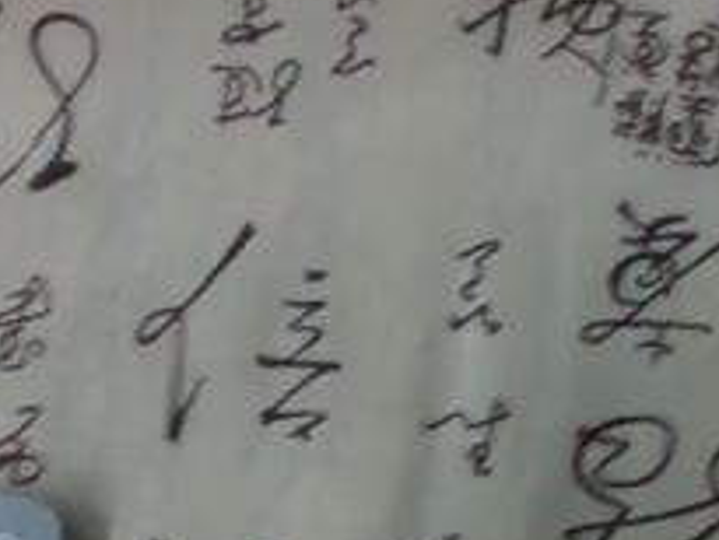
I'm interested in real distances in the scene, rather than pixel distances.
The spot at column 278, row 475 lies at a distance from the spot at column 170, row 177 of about 7 cm.
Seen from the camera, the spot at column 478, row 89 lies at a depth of 35 cm.
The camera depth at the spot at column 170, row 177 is 35 cm.
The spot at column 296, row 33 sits 34 cm from the camera.
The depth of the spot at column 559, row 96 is 34 cm.
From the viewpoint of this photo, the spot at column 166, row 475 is 34 cm away.
